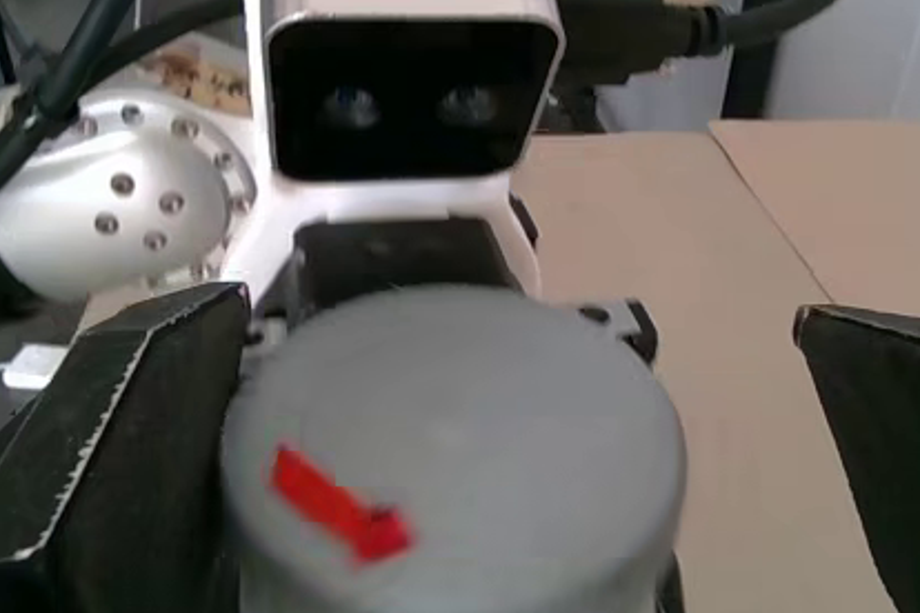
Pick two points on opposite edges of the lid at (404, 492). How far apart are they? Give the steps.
True size ≈ 4.3 cm
Opposite edges: (220, 459), (675, 542)
Apparent size = √((675 − 220)² + (542 − 459)²) = 463 px
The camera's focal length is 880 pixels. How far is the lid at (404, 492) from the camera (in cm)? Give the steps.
Distance = focal length × true size ÷ apparent size = 880 × 4.3 ÷ 463 = 8.2 cm
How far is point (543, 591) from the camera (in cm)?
7.3
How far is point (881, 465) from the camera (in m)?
0.09
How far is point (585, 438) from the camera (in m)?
0.09
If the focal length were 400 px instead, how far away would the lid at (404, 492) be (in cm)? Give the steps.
Distance = focal length × true size ÷ apparent size = 400 × 4.3 ÷ 463 = 3.7 cm
